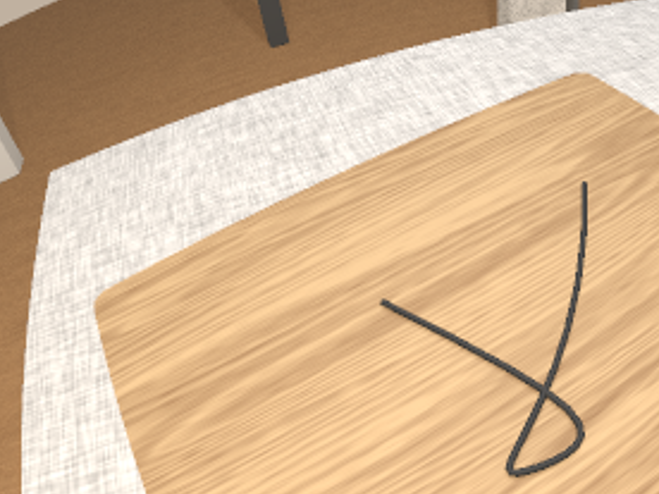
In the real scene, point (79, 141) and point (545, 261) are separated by 2.22 metres, point to point.
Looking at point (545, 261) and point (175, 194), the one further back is point (175, 194).
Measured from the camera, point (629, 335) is 0.34 metres away.
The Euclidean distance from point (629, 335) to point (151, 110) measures 2.21 metres.
